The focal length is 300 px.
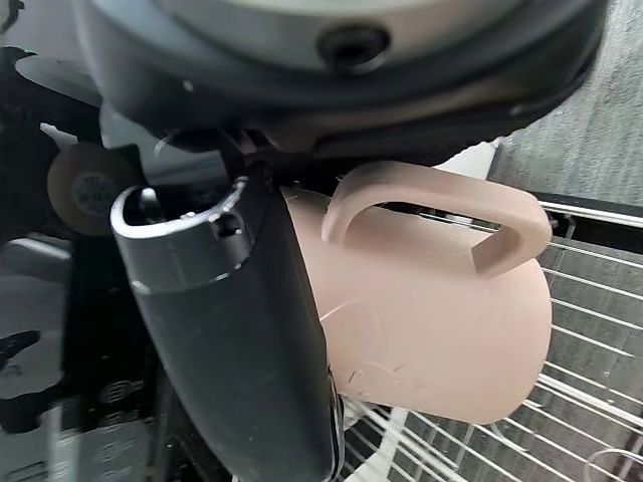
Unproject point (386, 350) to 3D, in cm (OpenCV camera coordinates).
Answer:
(2.3, 3.5, 10.8)

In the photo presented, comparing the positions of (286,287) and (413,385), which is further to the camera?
(413,385)

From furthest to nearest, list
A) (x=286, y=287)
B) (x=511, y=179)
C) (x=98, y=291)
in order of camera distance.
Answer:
(x=511, y=179)
(x=98, y=291)
(x=286, y=287)

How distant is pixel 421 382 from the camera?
112 millimetres

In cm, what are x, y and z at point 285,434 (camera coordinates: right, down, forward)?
(-0.8, 4.0, 6.6)

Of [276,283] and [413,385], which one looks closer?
[276,283]

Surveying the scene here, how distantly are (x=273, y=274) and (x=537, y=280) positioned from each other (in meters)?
0.11

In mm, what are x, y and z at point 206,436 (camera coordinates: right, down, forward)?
(-25, 40, 65)

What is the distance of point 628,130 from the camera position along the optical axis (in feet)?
1.63

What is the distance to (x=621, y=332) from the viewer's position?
0.49 metres

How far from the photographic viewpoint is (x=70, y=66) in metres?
0.12

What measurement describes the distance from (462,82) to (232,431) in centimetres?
7.8

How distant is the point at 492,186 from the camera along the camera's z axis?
0.313ft

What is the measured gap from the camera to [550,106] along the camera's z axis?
53 mm

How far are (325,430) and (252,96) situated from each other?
0.236 feet

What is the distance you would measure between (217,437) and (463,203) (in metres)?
0.09

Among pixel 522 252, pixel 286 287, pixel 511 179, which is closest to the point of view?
pixel 286 287

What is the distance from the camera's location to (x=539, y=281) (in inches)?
4.63

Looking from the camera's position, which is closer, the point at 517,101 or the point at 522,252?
the point at 517,101

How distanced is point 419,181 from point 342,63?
0.05 metres

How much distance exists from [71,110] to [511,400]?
0.21 metres

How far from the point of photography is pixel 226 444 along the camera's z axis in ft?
0.22

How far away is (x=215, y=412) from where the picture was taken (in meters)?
0.06
